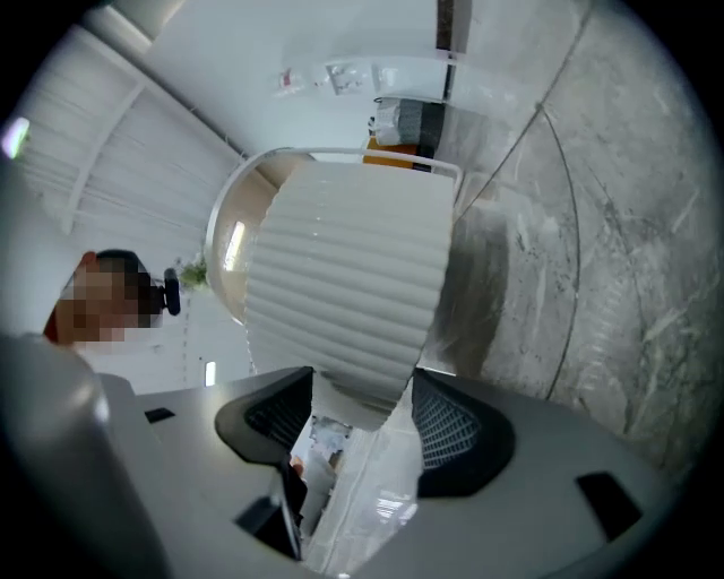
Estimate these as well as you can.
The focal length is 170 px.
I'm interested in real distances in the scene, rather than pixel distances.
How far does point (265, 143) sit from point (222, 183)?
About 96.5 cm, straight-line.
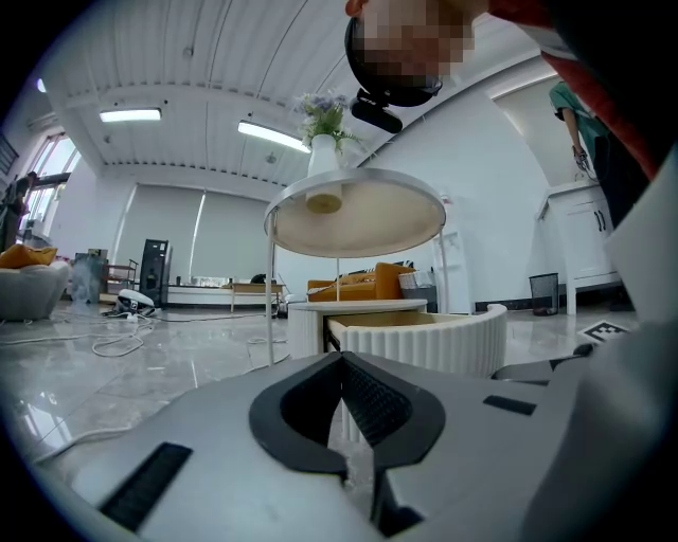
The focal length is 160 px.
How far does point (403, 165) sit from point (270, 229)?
About 255.8 cm, straight-line.
